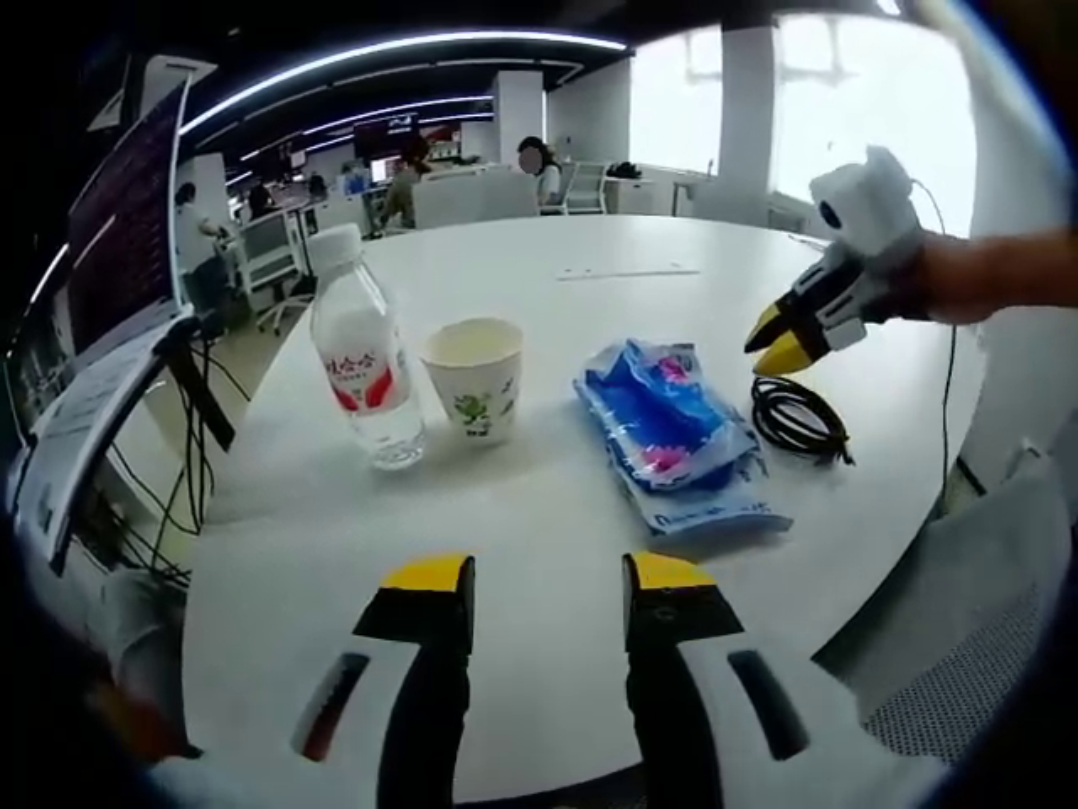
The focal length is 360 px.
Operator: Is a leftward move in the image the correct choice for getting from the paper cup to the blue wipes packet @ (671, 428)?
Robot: No.
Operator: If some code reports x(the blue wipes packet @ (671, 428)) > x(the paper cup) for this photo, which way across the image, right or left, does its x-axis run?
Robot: Right.
